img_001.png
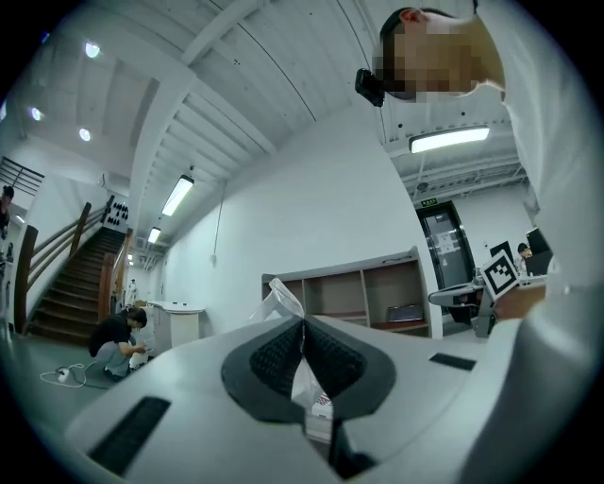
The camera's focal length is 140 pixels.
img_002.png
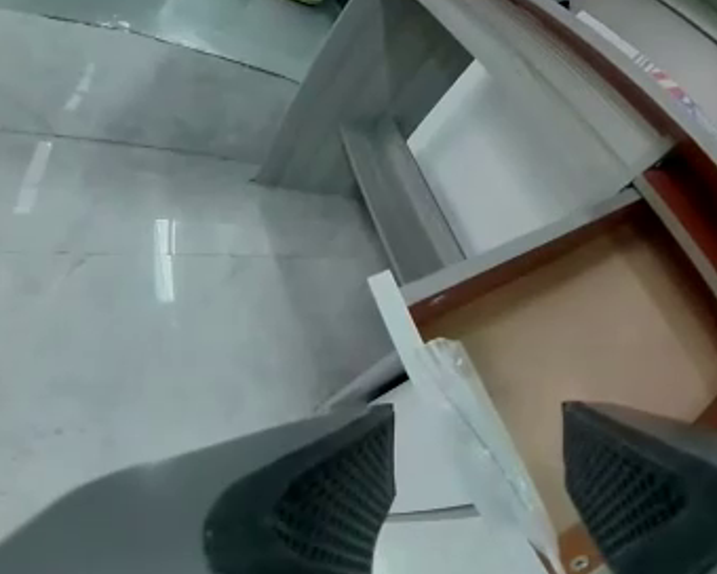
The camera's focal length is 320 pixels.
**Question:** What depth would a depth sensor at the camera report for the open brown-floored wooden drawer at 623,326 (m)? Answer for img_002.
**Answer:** Roughly 0.19 m.

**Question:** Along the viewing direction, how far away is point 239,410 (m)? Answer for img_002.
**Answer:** Roughly 0.65 m.

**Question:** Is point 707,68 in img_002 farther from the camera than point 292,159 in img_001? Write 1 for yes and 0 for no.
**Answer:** 0

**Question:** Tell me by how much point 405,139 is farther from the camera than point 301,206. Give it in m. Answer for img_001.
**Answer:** Roughly 0.34 m.

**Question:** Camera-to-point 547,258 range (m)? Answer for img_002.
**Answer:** Roughly 0.21 m.

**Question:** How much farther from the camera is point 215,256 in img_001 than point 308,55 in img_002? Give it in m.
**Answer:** 0.68 m.

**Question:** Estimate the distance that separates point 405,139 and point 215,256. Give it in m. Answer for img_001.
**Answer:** Roughly 2.94 m.

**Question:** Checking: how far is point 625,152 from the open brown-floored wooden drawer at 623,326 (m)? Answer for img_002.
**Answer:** Roughly 0.14 m.

